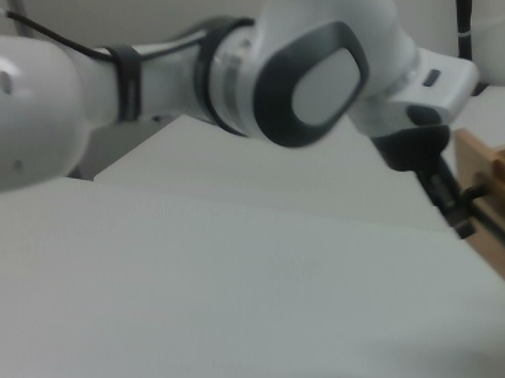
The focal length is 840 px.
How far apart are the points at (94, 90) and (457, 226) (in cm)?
40.0
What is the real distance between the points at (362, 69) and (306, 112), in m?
0.065
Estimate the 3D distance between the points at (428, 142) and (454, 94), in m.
0.076
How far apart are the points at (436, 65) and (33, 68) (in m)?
0.356
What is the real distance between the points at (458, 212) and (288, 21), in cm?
27.0
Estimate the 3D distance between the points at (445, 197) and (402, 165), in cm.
5.2
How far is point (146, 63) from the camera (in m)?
0.714
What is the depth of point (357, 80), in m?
0.701
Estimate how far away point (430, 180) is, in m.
0.821
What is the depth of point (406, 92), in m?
0.742
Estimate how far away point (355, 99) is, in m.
0.754
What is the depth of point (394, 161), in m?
0.815
